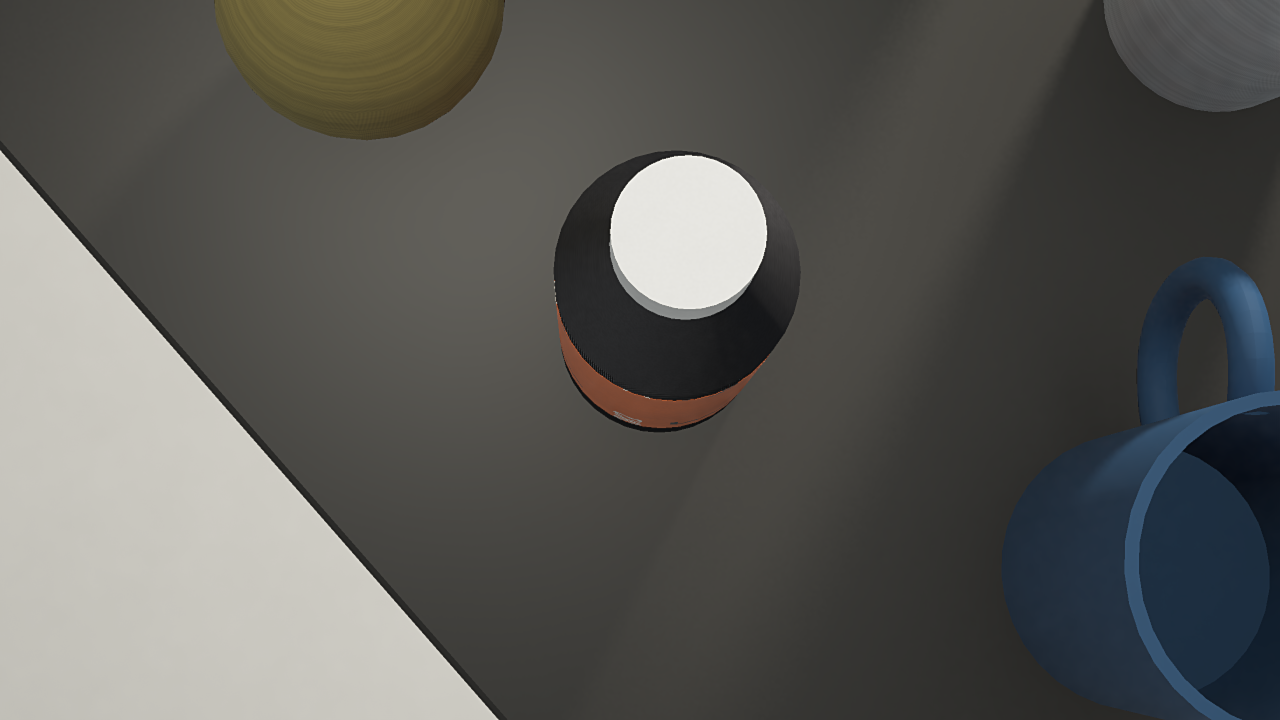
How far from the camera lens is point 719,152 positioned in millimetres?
469

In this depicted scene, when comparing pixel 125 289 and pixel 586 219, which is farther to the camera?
pixel 125 289

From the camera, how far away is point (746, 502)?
0.46 metres

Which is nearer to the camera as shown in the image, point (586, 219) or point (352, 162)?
point (586, 219)

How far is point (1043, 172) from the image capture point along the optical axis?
0.47m

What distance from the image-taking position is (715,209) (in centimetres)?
32.8

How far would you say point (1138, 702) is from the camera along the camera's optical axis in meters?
0.39

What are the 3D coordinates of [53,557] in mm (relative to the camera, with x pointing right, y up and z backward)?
(-454, -153, -1322)

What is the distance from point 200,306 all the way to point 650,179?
17.9 centimetres

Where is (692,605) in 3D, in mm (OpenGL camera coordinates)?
(14, -65, -453)

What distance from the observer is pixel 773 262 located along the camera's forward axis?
35.4 cm

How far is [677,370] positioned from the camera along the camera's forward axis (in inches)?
14.08

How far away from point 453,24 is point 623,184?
8.2 centimetres

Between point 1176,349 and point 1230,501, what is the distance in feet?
0.17

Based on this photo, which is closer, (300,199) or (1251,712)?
(1251,712)

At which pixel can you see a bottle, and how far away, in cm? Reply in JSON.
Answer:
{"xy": [672, 288], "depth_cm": 32.6}

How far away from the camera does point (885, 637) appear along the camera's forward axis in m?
0.45
